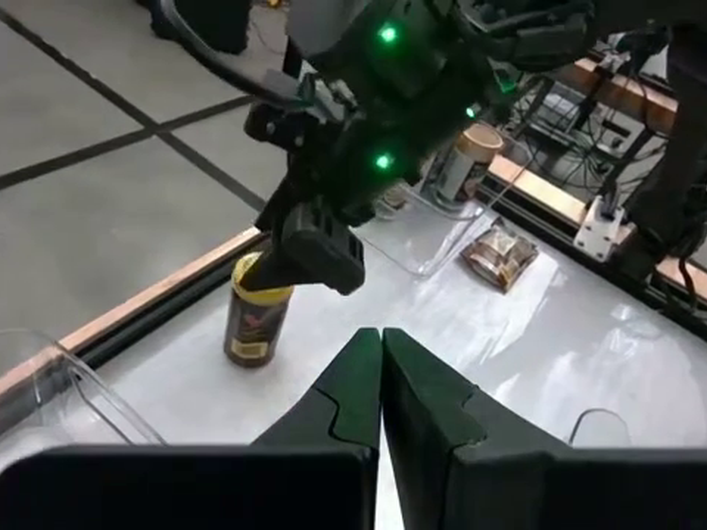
Query: Give me the depth of the point at x=338, y=200.
A: 143 millimeters B: 305 millimeters
Result: B
Query: What's the camera depth reading for the point at x=198, y=164?
A: 1128 millimeters B: 6123 millimeters C: 3484 millimeters D: 1982 millimeters
Result: D
Query: Depth reading at the point at x=545, y=202?
A: 770 millimeters B: 1650 millimeters
Result: A
